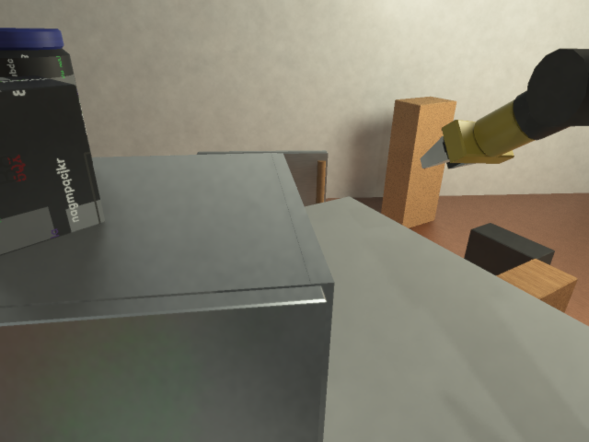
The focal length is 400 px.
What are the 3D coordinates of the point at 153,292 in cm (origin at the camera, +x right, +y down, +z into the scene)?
(-7.5, 3.8, 21.1)

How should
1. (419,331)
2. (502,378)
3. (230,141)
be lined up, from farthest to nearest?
(230,141), (419,331), (502,378)

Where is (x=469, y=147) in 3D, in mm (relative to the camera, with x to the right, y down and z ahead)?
(240, -100, 544)

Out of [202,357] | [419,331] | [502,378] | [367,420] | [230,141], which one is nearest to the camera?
[202,357]

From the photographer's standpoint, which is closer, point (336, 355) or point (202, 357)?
point (202, 357)

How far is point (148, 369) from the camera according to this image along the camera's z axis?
211 millimetres

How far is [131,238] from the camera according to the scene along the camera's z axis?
0.864 ft

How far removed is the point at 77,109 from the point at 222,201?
0.12m

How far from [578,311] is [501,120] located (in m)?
1.87

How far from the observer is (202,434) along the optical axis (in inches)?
9.40

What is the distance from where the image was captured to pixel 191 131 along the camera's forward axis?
9.241 feet

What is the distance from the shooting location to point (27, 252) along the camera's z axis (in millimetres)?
245

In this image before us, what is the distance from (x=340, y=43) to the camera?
265.2 cm

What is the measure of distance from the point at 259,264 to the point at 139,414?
108 mm

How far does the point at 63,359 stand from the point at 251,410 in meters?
0.11

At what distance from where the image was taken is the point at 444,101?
2.41 meters

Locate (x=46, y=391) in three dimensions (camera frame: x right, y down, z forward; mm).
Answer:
(-130, 90, 208)

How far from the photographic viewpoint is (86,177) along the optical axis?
26.5cm

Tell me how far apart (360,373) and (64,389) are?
16.36 inches

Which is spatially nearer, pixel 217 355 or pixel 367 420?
pixel 217 355

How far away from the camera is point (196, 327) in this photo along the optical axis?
0.20m

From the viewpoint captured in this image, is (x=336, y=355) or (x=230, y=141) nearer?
(x=336, y=355)

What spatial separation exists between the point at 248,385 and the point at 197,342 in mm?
44
